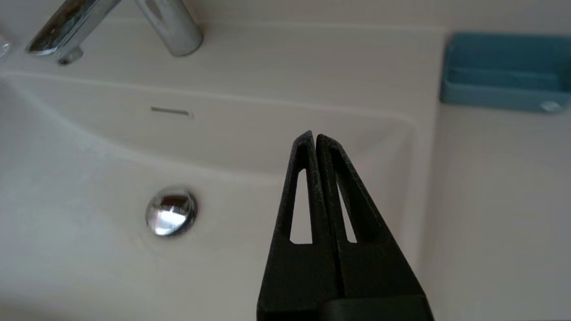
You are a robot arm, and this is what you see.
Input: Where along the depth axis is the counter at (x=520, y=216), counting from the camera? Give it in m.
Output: 0.283 m
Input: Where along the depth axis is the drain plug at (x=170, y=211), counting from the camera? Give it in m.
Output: 0.427 m
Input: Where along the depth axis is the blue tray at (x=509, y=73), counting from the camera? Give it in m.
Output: 0.318 m
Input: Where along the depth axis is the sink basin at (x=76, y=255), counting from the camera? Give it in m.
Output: 0.435 m
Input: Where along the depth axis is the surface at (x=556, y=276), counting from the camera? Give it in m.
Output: 0.257 m
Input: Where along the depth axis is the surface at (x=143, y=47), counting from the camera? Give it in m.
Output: 0.425 m
